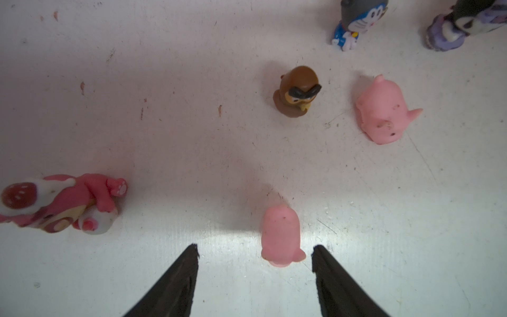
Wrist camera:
would 3.1 cm of forward travel leave the gripper short of the pink pig at (384, 116)
(Y/N)
Answer:
Y
how far is the pink bear at (51, 203) away from the gripper tips
Reply in plain English.
Answer:
Close to 12.2 cm.
For pointing straight at the pink pig at (384, 116), is the needed shift up or down in the camera frame? Reply in plain English.
Answer:
It's up.
